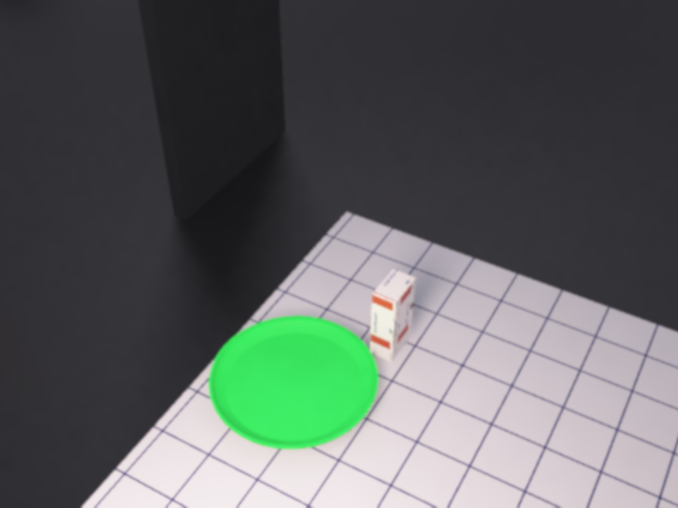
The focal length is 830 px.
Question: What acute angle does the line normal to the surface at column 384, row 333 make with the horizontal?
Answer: 0 degrees

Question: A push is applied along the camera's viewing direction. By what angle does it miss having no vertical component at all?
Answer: 42 degrees

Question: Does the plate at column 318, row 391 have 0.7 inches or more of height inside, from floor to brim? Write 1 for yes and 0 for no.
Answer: 0

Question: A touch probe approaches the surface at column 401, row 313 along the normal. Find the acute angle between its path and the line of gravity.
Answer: 90 degrees

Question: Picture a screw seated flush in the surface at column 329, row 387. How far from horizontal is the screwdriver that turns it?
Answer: 90 degrees

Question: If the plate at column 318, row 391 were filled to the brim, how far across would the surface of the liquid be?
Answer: 7.0 inches

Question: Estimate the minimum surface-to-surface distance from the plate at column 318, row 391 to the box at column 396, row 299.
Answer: 0.2 inches

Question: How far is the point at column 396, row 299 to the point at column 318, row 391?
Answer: 5.3 inches

